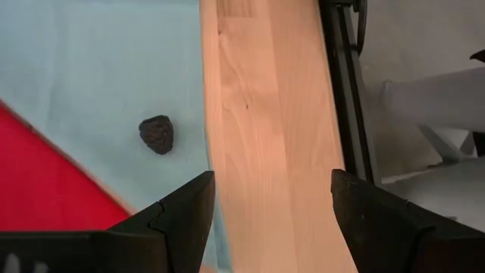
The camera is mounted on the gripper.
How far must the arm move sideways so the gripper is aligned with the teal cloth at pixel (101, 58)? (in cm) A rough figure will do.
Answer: left 12 cm
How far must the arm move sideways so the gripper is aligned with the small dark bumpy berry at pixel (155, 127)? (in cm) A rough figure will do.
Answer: left 7 cm
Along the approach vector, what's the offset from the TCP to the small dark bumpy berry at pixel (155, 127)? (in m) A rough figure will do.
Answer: 0.06 m
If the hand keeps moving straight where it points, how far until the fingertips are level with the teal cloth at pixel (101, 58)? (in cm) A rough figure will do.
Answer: 9 cm
